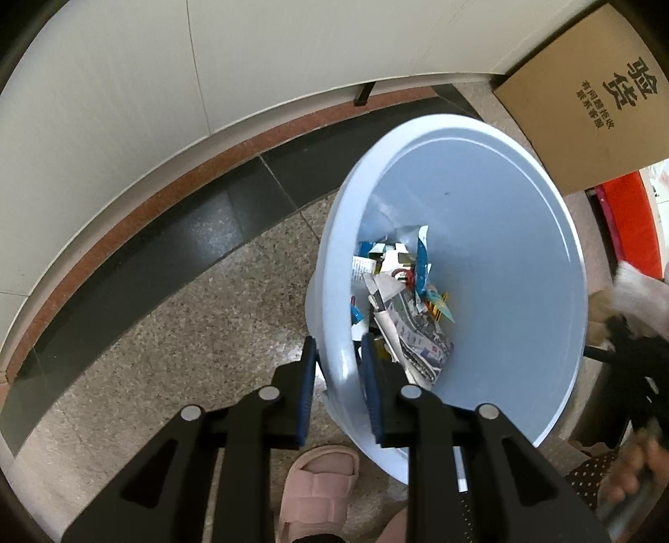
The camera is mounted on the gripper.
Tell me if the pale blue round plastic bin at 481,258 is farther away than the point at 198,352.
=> No.
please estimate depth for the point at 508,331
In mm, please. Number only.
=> 234
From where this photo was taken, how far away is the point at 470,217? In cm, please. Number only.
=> 23
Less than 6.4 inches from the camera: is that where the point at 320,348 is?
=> Yes.
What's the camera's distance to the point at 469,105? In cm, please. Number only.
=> 52
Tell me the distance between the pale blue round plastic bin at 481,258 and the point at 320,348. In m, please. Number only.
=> 0.24
